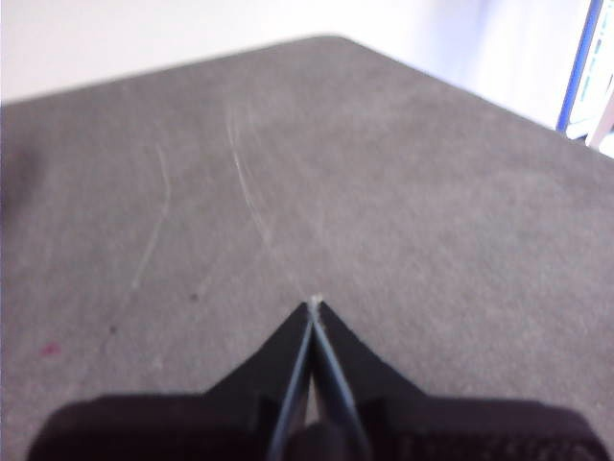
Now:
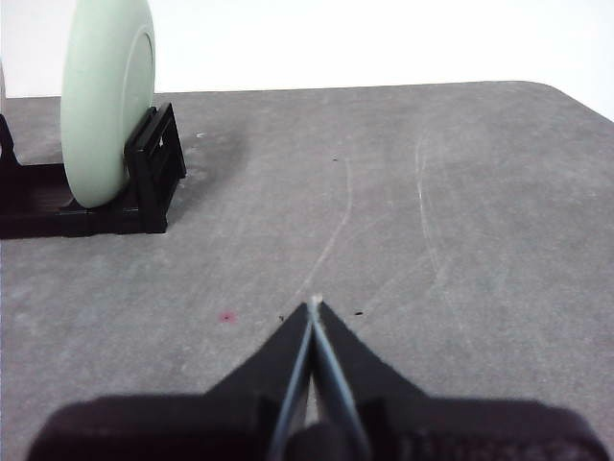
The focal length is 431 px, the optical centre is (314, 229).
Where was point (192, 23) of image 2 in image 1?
out of view
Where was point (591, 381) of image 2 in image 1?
[402, 287]
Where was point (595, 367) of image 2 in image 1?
[403, 274]
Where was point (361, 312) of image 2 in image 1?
[195, 295]
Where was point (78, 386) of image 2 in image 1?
out of view
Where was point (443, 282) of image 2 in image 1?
[270, 242]
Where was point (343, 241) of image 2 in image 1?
[168, 231]
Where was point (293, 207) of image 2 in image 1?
[106, 212]
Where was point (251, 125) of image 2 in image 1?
[43, 134]
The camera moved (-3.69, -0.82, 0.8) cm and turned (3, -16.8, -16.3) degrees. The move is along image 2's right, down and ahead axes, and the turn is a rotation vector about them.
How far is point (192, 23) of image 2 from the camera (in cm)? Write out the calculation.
In image 1: out of view, so can't triangulate
Depth by eye ≈ 67.5 cm
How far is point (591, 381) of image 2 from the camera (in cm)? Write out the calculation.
In image 1: (402, 287)
Lens distortion: small
Without the rotation = (402, 287) rotated by (-3, 16.8, 16.3) degrees = (519, 362)
Disparity in x = 519 - 591 = -72 px
Pixels from centre = 519 - 314 = 205 px
Depth = (focal length × move right - pixels from centre × move ahead) / disparity = (431 × (-3.69) - 205 × 0.8) / (-72) = (-1590.39 - 164) / (-72) = -1754.39 / (-72) = 24.4 cm
